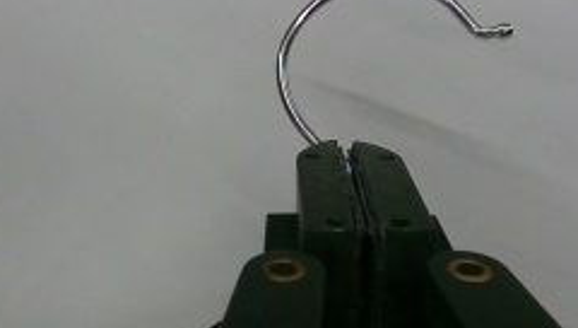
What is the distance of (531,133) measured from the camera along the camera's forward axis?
149 millimetres

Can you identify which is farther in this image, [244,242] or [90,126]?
[90,126]

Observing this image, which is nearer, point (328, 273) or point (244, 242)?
point (328, 273)

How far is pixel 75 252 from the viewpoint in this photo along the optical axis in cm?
14.5

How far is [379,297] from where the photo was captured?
79 mm

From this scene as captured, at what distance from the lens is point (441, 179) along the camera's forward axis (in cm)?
14.5

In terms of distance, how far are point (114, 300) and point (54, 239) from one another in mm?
26

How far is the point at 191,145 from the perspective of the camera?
0.516 ft

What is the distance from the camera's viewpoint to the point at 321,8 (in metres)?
0.18

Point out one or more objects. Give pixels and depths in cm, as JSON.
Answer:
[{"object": "metal hook", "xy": [282, 61], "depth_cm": 16.6}]

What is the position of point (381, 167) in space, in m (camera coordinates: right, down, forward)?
(0.017, 0.001, 0.094)

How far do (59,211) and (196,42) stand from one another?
0.07m

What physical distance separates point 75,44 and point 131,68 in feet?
0.08

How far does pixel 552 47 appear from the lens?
6.39 inches

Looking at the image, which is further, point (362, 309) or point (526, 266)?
point (526, 266)

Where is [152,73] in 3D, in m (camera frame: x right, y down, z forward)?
(-0.044, -0.030, 0.172)

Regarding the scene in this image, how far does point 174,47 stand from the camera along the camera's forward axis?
0.18m
